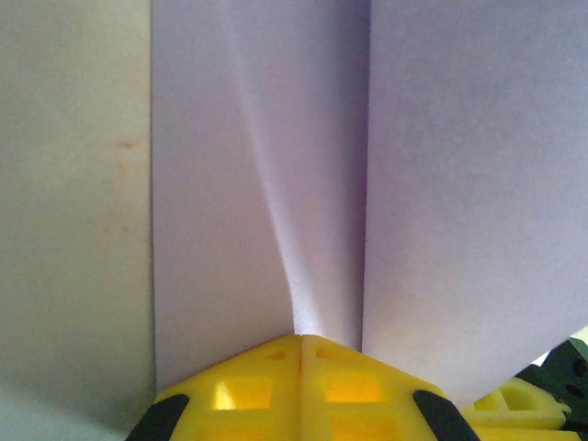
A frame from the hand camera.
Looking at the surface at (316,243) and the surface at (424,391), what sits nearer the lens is the surface at (424,391).
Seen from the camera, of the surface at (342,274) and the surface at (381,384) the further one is the surface at (342,274).
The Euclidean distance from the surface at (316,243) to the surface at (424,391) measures 38 millimetres.
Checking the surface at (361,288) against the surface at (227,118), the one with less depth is the surface at (227,118).
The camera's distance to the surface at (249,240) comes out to 72 millimetres.
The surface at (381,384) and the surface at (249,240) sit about 37 millimetres from each other.
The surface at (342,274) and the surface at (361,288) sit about 11 millimetres from each other.
